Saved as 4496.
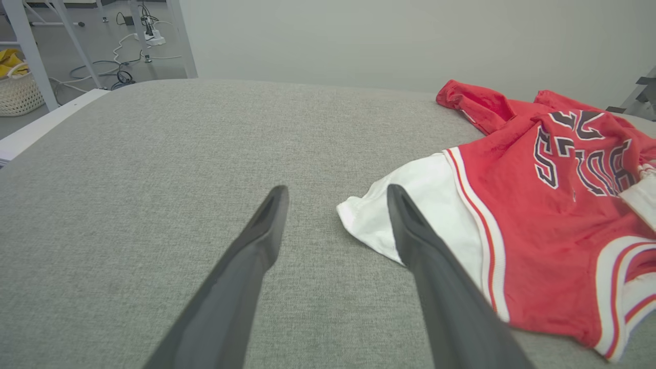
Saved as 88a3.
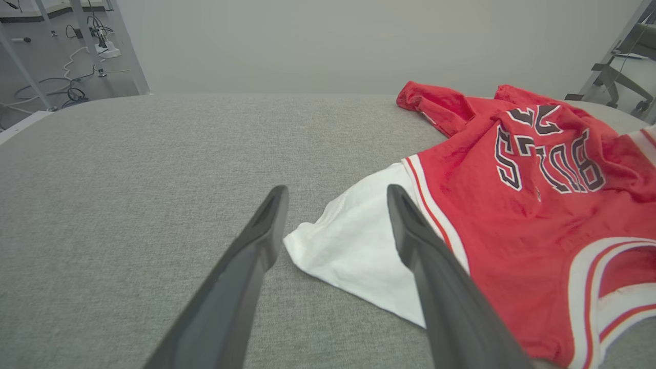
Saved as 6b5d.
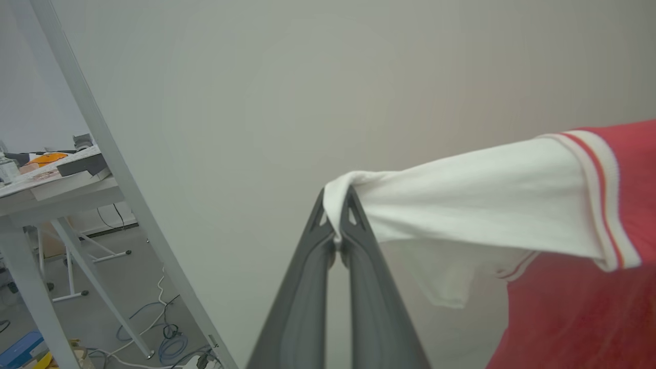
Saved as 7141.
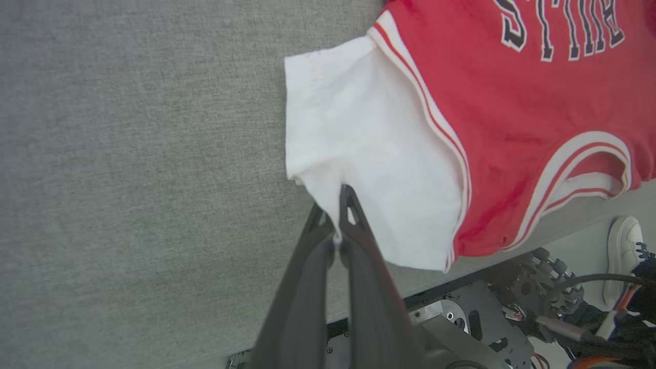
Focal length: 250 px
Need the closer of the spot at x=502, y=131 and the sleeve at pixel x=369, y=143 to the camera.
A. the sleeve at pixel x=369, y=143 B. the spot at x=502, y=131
A
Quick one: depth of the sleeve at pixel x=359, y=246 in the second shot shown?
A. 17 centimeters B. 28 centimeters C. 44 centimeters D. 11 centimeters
A
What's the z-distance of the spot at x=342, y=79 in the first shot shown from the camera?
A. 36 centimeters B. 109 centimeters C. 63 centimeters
C
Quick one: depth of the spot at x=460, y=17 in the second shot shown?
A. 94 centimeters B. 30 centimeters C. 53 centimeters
C
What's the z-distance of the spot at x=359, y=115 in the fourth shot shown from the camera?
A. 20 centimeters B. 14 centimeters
B
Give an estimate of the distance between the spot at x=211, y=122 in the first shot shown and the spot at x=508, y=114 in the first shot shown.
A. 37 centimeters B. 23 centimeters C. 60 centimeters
A
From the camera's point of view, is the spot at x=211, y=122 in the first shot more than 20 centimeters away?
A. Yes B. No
A
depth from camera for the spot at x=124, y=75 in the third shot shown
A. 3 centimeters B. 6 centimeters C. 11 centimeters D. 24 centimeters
D
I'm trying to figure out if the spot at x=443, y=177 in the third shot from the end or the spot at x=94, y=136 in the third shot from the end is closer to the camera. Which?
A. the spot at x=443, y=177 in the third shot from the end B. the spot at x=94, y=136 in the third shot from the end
A
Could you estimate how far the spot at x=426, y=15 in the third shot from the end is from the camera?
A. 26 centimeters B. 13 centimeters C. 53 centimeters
C
